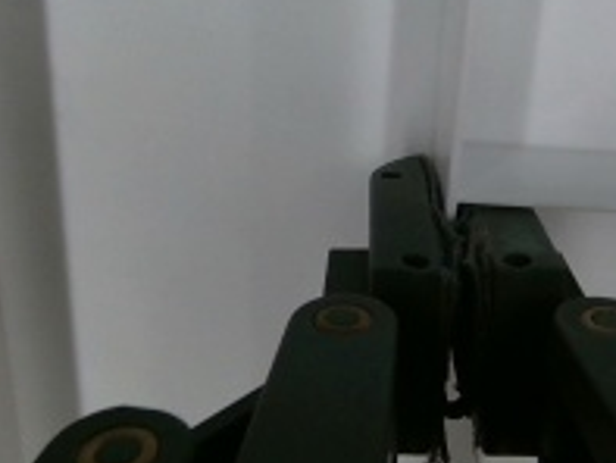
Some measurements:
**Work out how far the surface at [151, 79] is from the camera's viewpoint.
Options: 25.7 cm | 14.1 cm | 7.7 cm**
14.1 cm

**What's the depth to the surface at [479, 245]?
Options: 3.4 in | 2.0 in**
3.4 in

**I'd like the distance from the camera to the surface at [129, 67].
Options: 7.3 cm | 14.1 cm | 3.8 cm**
14.1 cm

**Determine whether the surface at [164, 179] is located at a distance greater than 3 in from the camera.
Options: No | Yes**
Yes

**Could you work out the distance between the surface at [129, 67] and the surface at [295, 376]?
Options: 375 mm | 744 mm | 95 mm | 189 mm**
95 mm

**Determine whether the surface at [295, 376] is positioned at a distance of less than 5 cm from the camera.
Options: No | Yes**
No

